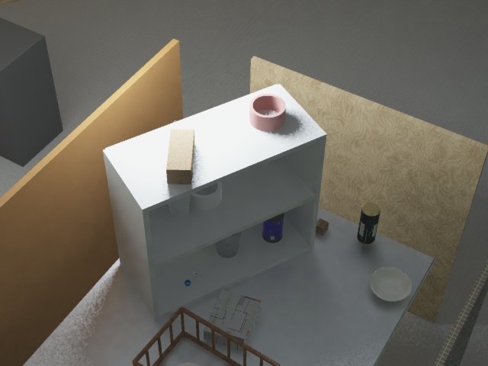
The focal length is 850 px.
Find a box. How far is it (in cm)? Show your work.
Pixel: (181, 156)
Edges: (168, 155), (193, 157)
Size in the image = √((193 − 168)² + (157 − 155)²) = 25 px
Actual size ≈ 6.0 cm
Distance from the camera = focal length × actual size / size in the image = 850 × 6.0 / 25 = 204.0 cm
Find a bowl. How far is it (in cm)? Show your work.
Pixel: (390, 284)
Edges: (370, 284), (411, 284)
Size in the image = 411 − 370 = 41 px
Actual size ≈ 11.4 cm
Distance from the camera = focal length × actual size / size in the image = 850 × 11.4 / 41 = 236.3 cm
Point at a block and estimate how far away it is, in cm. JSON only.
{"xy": [322, 226], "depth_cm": 249.0}
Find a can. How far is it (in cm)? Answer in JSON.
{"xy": [368, 223], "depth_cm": 241.2}
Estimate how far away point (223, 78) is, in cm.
405.7
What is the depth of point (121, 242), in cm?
230.0
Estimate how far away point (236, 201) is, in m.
2.278
